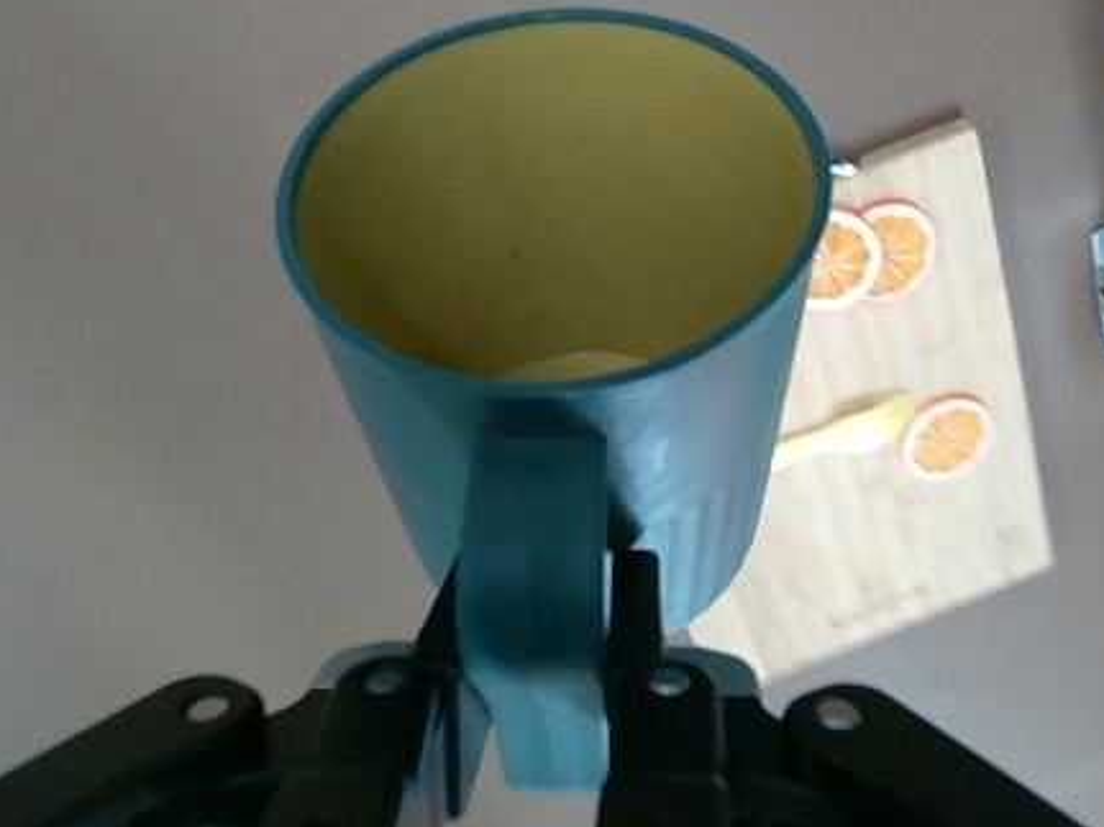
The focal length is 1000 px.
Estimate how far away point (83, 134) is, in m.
0.44
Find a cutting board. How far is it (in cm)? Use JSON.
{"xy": [872, 546], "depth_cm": 61.8}
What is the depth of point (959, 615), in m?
0.68
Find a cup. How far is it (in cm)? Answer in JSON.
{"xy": [552, 213], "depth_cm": 18.7}
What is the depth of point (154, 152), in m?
0.45
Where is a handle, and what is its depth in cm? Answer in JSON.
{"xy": [531, 615], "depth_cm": 11.3}
